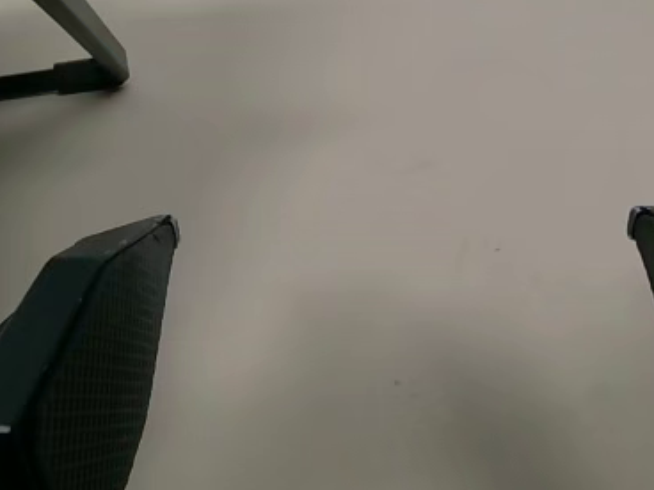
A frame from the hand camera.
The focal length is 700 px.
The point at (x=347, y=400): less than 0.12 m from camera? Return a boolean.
False
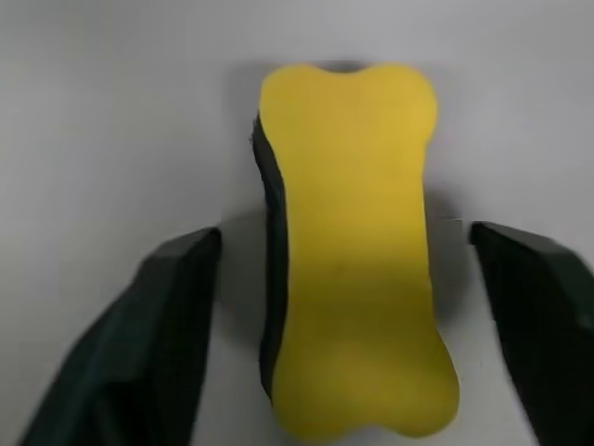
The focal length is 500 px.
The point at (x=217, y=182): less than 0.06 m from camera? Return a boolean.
False
